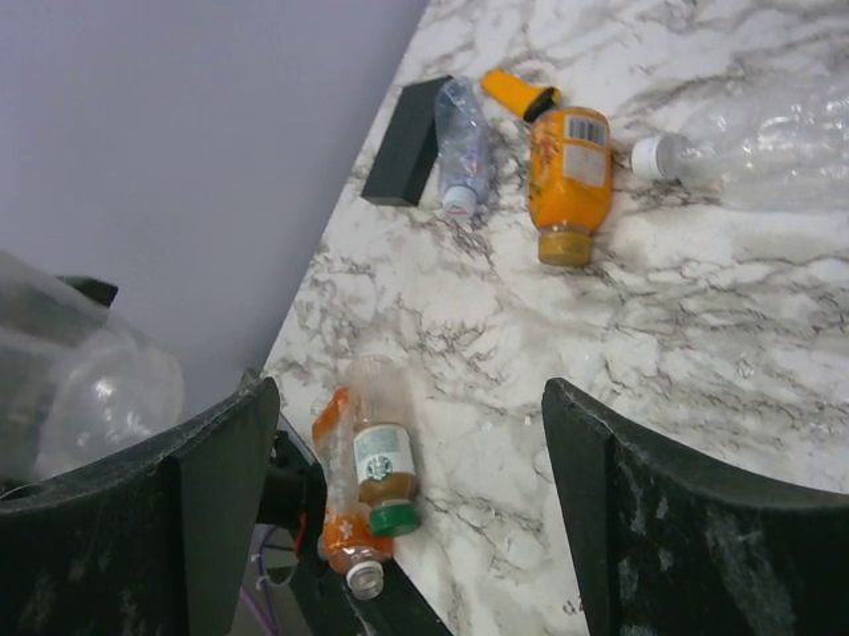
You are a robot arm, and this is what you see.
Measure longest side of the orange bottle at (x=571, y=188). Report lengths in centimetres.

around 12.0 cm

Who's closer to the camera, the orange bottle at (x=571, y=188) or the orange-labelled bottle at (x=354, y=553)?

the orange bottle

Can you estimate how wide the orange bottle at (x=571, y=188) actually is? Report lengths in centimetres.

around 6.4 cm

